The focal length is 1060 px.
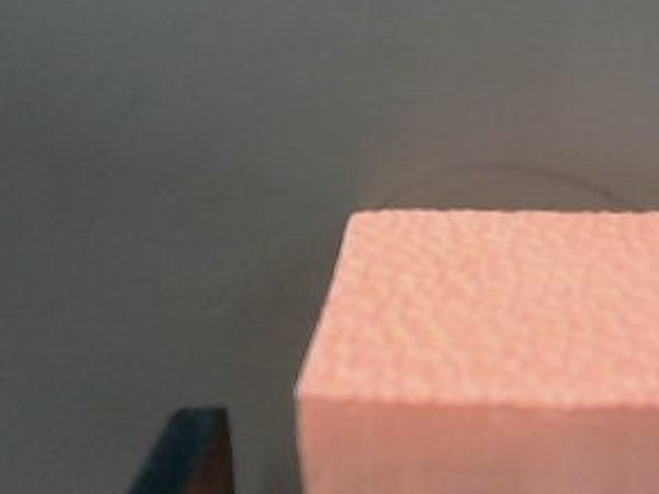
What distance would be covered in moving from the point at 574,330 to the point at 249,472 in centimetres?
7.6

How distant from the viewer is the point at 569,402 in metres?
0.096

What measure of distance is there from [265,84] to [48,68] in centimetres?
3.1

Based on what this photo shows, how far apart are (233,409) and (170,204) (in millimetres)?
34

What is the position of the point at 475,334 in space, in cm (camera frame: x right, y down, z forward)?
(1.5, 0.9, 11.1)

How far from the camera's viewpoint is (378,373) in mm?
103

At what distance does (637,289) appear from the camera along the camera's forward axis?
0.122 metres

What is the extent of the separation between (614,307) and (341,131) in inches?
2.09

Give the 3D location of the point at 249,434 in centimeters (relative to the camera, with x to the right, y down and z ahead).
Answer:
(-1.2, 2.9, 17.0)

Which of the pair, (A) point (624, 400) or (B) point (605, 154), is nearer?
(A) point (624, 400)

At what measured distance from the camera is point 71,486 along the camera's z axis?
0.176 metres

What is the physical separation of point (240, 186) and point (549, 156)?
0.045 m

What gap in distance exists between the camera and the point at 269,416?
0.169 meters

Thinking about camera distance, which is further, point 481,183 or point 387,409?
point 481,183

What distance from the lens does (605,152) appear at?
0.150 meters

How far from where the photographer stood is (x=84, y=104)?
15.6cm

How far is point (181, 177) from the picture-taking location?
0.158 m

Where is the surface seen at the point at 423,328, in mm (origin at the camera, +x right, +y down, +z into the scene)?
(10, 9, 113)

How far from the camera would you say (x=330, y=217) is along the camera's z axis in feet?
0.517

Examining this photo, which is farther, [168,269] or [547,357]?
[168,269]

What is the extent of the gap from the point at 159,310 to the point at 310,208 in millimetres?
28
